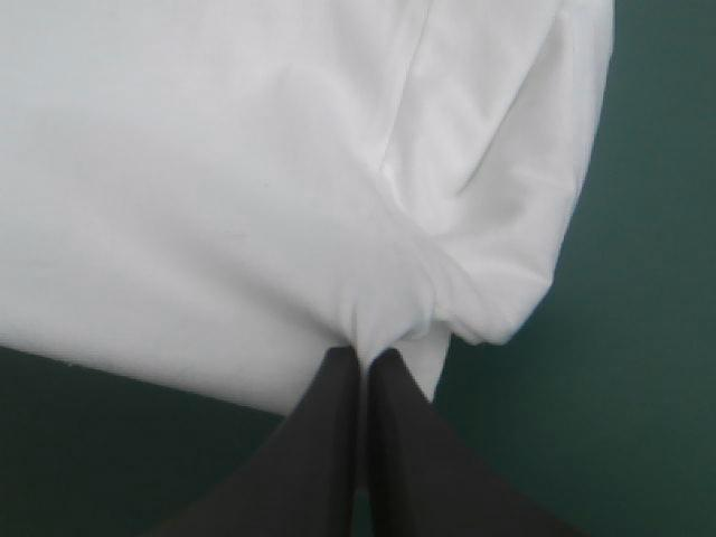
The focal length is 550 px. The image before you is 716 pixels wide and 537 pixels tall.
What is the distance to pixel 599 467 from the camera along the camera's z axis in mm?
203

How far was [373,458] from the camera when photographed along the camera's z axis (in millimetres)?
99

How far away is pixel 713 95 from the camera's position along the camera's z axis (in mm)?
199

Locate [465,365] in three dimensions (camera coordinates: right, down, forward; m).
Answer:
(0.042, 0.047, 0.212)

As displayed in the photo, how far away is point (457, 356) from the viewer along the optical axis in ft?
0.698

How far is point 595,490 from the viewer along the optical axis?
0.665 feet

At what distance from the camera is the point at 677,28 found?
20.2 cm

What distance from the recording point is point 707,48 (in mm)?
200

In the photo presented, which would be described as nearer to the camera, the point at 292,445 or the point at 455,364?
the point at 292,445

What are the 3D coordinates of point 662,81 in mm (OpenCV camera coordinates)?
(111, -59, 202)

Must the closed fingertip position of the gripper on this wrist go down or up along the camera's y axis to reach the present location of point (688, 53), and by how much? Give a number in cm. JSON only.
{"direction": "up", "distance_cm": 10.0}

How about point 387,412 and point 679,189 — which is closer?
point 387,412

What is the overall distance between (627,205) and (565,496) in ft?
0.358

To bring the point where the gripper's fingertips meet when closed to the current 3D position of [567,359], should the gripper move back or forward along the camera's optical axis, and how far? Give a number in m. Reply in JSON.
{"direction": "forward", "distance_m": 0.083}

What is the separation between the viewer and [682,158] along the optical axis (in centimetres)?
20.1

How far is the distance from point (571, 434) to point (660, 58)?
141 millimetres

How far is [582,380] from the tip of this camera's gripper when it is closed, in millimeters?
117

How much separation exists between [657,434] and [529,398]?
4.5 cm

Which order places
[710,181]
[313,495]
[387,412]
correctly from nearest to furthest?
1. [313,495]
2. [387,412]
3. [710,181]

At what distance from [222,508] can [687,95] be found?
0.209 metres

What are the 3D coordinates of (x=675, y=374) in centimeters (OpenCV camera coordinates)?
(11.4, 4.7, 19.9)

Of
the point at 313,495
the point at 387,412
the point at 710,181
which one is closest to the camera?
the point at 313,495

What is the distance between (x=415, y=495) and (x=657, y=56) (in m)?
0.196

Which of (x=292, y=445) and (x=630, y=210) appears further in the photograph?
(x=630, y=210)

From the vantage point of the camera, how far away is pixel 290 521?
6.1cm

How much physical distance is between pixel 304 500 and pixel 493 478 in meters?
0.025

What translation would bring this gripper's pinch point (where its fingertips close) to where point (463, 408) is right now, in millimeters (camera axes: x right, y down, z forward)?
(40, 32, 90)
